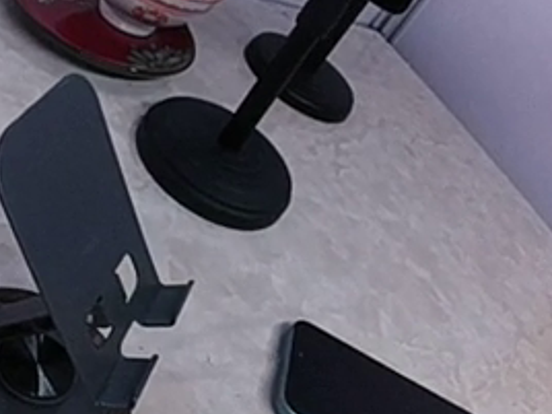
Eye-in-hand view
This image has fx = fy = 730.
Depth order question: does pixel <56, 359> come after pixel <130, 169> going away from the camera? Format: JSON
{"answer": false}

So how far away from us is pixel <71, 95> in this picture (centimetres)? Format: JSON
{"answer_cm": 22.5}

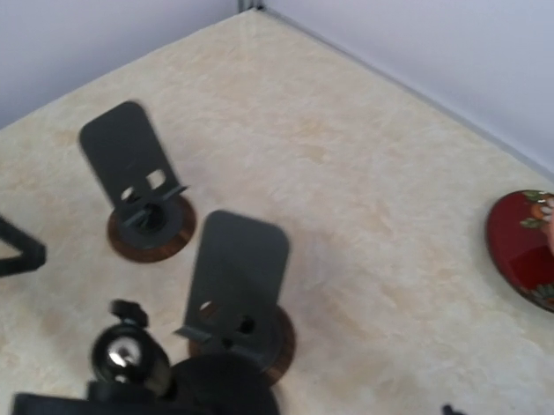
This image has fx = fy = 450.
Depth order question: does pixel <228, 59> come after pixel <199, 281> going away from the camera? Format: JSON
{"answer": true}

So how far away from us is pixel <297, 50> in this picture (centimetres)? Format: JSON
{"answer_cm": 67.9}

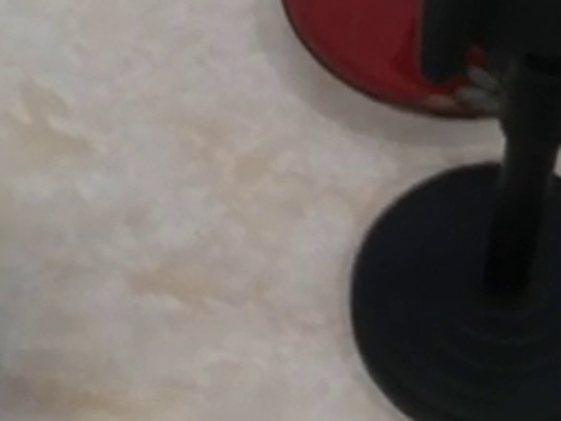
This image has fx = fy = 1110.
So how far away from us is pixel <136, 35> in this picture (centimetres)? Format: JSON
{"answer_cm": 49.0}

